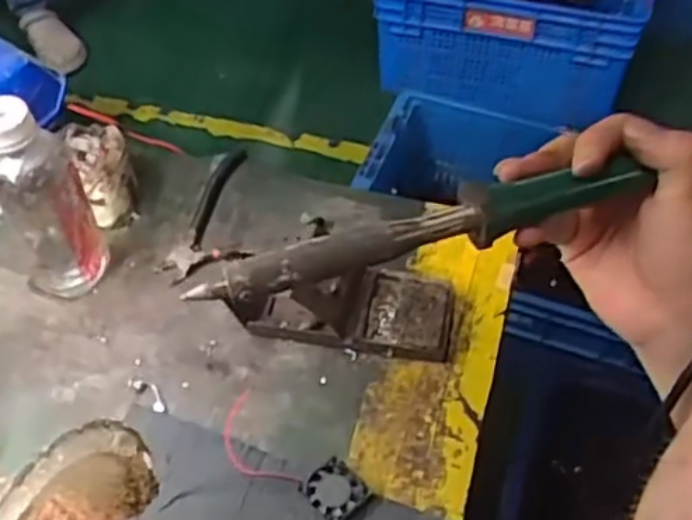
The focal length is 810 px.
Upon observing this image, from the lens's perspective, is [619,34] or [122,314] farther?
[619,34]

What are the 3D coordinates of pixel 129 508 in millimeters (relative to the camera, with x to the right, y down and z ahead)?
(-140, 160, 523)

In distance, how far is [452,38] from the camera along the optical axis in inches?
66.54

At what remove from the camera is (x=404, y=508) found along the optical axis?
57.3 cm

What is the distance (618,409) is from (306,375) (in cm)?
77.3

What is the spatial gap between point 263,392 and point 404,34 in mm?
1266

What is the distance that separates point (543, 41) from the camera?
5.590ft

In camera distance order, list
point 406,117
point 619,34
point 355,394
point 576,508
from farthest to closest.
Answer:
point 619,34, point 406,117, point 576,508, point 355,394

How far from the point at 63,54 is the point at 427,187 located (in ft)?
3.803

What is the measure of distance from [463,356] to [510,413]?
643mm

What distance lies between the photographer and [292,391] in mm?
635

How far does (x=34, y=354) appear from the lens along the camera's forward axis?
65.9cm

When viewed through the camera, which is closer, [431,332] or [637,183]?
[637,183]

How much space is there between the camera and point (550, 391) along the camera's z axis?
1255 mm

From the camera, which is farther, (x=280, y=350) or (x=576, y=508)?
(x=576, y=508)

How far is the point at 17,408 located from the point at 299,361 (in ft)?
0.742

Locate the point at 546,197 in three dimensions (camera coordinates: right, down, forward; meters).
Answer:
(0.097, -0.030, 0.394)

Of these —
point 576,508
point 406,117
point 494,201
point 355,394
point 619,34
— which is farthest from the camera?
point 619,34

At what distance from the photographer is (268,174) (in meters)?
0.767

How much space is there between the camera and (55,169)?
613mm

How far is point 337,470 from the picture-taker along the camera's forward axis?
58.6cm

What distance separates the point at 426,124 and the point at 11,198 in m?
0.939

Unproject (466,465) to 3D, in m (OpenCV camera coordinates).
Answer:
(0.088, 0.150, 0.595)
